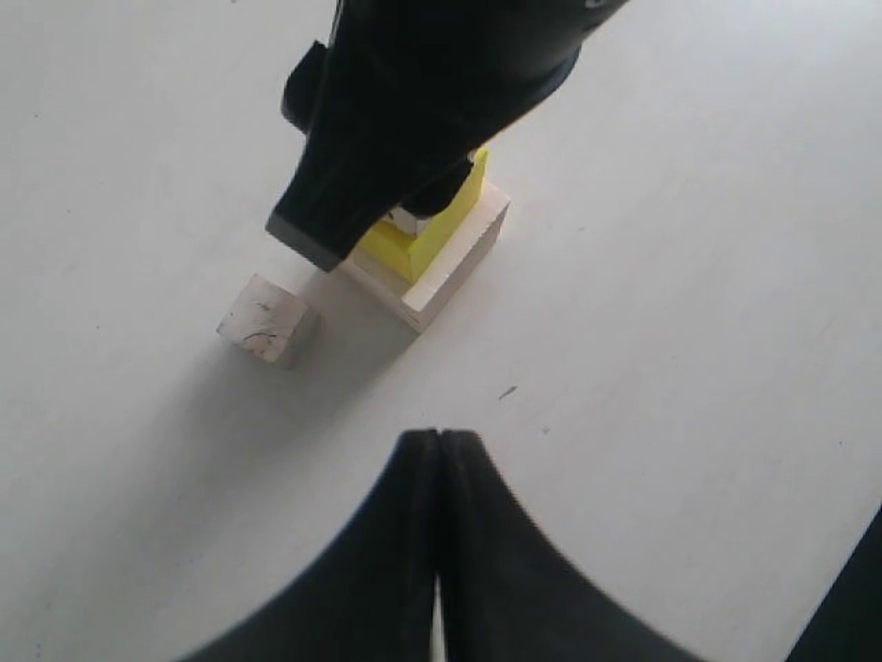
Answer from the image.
Operator: Please work out how wide the smallest cube at <268, 323> is. Report lengths in metres. Digits only.
Robot: 0.046
Operator: What is the distance between the camera and the smallest cube at <268, 323>, in metres? Digits only.
Robot: 0.385
